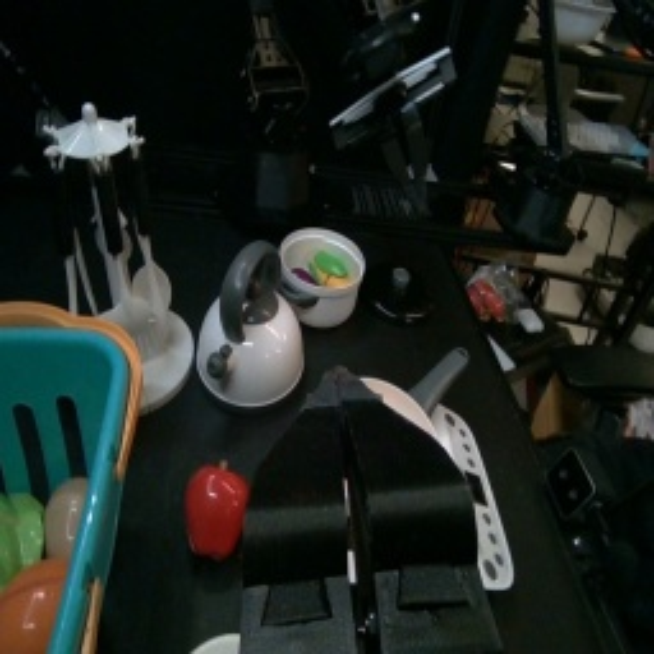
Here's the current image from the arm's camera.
measured depth of the spot at x=192, y=604 = 30 centimetres.
real distance the spot at x=111, y=496 to the spot at x=226, y=366 = 17 centimetres.
the silver kettle at x=251, y=328 to the spot at x=16, y=200 straight line = 47 centimetres.
